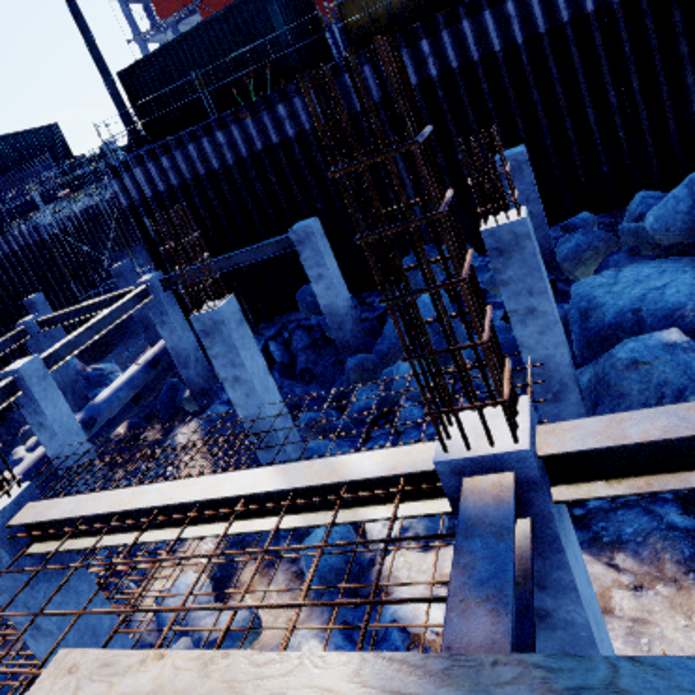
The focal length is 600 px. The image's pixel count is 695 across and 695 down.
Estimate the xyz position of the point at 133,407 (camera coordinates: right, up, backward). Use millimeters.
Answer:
(-6557, -1765, -18067)

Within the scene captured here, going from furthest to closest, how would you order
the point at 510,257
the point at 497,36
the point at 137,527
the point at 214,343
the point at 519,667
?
the point at 497,36 → the point at 214,343 → the point at 510,257 → the point at 137,527 → the point at 519,667

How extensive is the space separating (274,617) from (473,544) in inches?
310

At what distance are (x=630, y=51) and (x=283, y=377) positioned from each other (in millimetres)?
11442

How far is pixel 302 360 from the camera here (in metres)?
16.3

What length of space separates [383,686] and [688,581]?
5.95 m

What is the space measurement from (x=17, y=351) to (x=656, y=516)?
27.3m

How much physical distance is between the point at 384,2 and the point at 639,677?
14904 mm

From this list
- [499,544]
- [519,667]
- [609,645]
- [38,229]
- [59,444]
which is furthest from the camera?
[38,229]

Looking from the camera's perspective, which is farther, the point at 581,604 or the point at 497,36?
the point at 497,36

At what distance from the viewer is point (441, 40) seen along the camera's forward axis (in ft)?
45.3

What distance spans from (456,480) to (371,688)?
1.45 metres

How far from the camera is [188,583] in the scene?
1058cm

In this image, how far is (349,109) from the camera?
49.5ft

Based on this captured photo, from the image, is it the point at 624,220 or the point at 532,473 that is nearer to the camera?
the point at 532,473

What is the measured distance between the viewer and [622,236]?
40.2ft

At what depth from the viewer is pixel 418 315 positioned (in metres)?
3.55

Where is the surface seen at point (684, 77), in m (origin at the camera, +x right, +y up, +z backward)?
(7.24, 5.88, -13.04)

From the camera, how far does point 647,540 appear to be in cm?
779

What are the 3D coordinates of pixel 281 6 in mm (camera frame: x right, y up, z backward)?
(-1817, 9353, -15605)

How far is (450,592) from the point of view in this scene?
3174 mm

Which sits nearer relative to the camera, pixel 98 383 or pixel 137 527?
pixel 137 527

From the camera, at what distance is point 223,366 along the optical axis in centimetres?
1039
